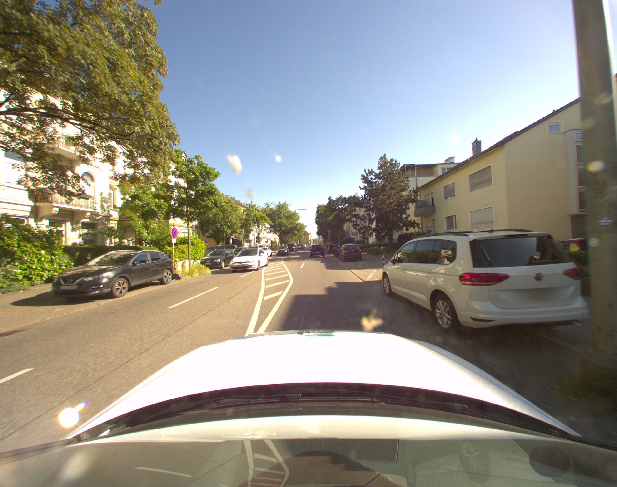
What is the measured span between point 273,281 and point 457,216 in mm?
20128

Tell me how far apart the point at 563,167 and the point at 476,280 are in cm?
2070

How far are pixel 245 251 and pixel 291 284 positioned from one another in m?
8.88

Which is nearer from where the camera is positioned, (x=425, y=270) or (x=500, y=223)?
(x=425, y=270)

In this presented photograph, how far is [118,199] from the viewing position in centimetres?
2297

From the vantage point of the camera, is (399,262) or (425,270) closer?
(425,270)

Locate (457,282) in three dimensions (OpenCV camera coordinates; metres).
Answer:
(2.19, 0.60, 3.49)

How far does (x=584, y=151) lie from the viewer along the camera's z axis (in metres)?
2.17

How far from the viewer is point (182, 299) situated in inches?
276

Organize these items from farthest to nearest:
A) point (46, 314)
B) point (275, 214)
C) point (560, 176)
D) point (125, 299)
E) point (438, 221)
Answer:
point (275, 214), point (438, 221), point (560, 176), point (125, 299), point (46, 314)

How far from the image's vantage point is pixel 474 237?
11.5 feet

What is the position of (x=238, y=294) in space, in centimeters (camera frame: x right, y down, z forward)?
(-229, 161, 716)

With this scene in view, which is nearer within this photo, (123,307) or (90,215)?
(123,307)

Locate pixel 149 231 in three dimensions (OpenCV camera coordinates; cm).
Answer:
(-1373, -91, 1945)

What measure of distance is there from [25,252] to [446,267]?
1517 centimetres

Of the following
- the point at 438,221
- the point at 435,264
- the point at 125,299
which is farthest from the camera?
the point at 438,221

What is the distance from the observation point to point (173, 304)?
6428mm

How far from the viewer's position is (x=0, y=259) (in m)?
8.84

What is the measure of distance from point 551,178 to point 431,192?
11.2 metres

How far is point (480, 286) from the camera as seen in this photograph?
3.26 m

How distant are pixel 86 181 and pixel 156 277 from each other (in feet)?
19.2

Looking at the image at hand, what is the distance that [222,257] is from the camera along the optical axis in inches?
705

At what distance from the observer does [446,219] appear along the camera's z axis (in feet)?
79.1
